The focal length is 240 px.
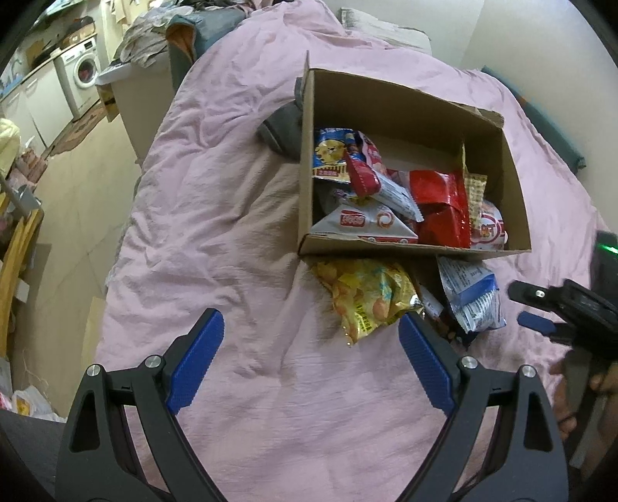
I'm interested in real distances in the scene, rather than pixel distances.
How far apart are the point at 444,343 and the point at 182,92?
460 mm

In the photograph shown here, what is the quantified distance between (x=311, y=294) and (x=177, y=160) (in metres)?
0.258

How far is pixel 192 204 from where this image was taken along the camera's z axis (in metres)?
0.261

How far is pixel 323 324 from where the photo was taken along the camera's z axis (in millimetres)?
210

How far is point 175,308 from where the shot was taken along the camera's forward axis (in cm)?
19.1

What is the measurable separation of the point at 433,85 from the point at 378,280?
82.1cm

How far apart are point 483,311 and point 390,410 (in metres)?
0.127

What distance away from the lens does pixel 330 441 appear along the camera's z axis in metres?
0.152

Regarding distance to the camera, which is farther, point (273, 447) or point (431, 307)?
point (431, 307)

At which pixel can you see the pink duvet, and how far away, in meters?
[232,216], 0.260 meters

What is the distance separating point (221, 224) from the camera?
249 mm

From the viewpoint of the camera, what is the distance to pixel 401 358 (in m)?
0.203

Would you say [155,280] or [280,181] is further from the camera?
[280,181]

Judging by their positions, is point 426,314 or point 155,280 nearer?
point 155,280

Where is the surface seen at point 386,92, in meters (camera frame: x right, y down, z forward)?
(0.086, -0.175, 0.217)

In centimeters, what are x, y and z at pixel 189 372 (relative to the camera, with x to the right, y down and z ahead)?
(-4.4, 4.6, 7.1)

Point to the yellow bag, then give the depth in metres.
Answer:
(367, 295), 0.189 metres

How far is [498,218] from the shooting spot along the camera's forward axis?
0.232 metres

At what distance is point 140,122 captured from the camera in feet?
1.962
